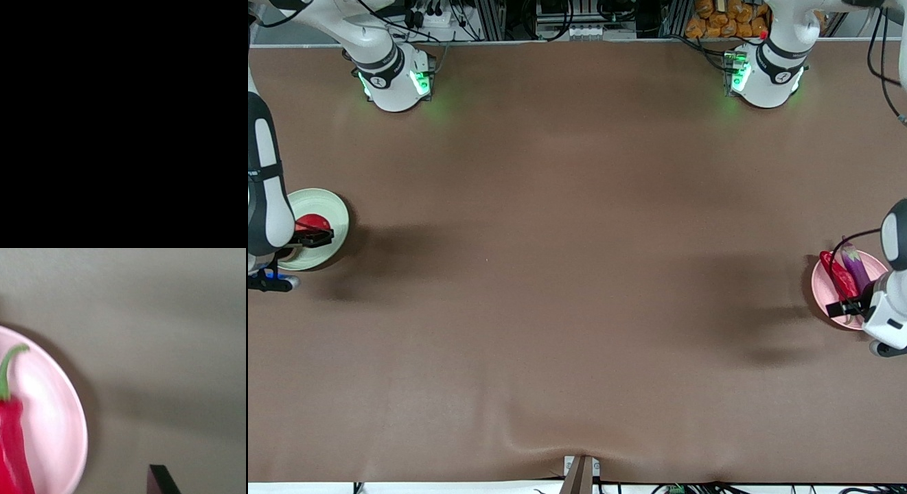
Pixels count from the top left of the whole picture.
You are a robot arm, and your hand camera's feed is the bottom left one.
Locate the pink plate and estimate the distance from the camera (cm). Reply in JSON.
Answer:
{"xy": [52, 431], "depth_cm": 31.2}

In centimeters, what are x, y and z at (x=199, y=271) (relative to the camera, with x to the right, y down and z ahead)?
(5.9, -7.8, 27.9)

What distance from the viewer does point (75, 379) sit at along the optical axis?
30.6cm

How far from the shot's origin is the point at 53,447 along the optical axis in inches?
12.42

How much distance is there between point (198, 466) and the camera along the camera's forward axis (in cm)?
32.5

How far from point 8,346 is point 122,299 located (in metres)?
0.11

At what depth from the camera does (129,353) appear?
29.8cm

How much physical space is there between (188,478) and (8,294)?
230 mm

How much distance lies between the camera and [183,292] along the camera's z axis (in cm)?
28.4

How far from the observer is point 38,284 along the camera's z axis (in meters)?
0.28

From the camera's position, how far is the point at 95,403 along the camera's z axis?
0.31m

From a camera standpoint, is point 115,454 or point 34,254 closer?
point 34,254

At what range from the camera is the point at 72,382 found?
30.7 centimetres

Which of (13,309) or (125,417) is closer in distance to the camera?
(13,309)

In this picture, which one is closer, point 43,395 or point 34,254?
point 34,254

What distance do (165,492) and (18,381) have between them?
0.20 meters

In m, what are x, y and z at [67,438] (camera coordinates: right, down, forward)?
(-0.050, 0.060, 0.309)

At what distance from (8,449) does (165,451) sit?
13.8 cm
